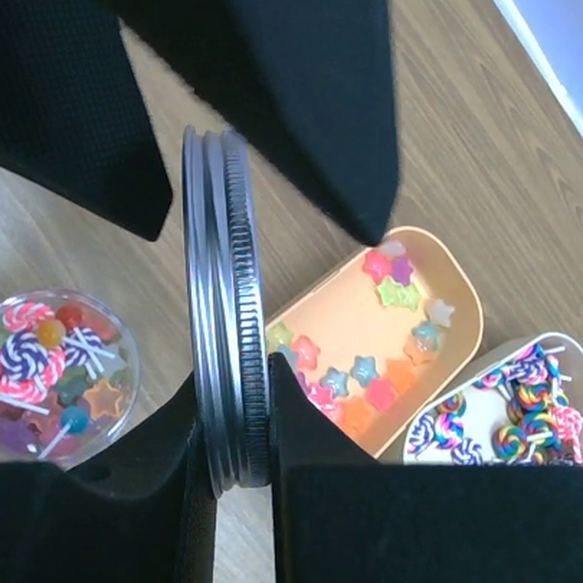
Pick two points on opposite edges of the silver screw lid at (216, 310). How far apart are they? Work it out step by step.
True span ≈ 1.2 cm
Opposite edges: (191, 312), (261, 307)
Apparent span = √((261 - 191)² + (312 - 307)²) = 70 px
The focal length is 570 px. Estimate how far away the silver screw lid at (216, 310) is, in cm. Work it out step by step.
Depth = focal length · true span / apparent span = 570 · 1.2 / 70 = 9.8 cm
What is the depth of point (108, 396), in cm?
30.9
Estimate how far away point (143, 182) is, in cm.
11.9
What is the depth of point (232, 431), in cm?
10.1
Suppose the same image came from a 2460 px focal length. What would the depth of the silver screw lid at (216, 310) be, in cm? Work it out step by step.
Depth = focal length · true span / apparent span = 2460 · 1.2 / 70 = 42.2 cm
